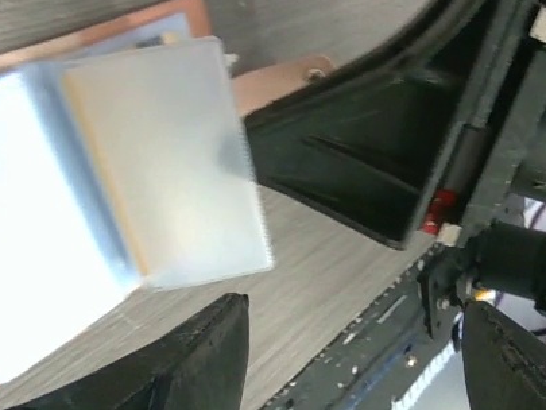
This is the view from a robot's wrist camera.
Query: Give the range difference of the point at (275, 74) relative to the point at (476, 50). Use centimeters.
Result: 11.7
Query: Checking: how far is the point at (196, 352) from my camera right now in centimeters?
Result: 10.4
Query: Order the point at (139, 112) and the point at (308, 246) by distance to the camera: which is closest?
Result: point at (139, 112)
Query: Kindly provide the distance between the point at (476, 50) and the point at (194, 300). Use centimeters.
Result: 17.7
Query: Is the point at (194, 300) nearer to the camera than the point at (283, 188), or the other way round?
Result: point at (283, 188)
